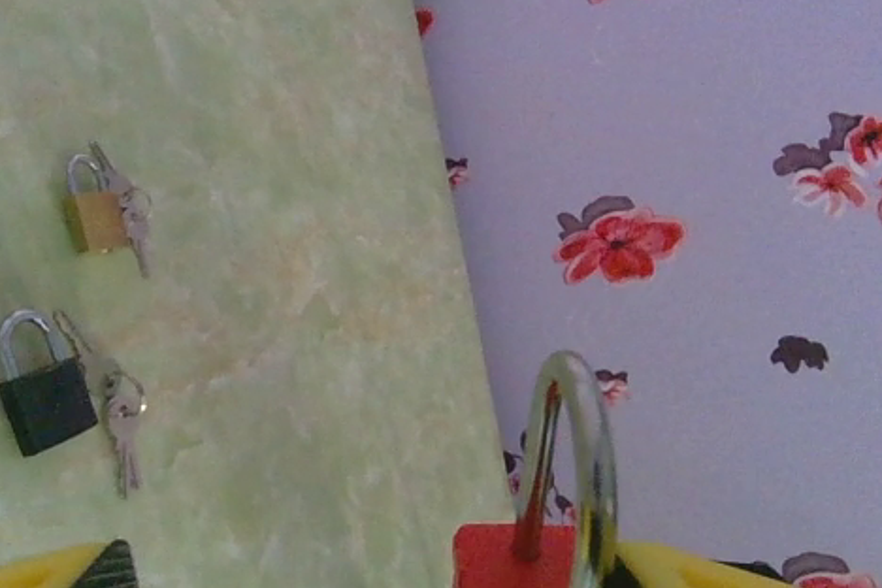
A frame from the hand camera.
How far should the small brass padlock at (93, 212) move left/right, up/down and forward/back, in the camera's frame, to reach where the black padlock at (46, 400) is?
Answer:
Left: 2 mm / down: 73 mm / back: 44 mm
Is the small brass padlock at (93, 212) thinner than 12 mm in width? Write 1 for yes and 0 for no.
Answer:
0
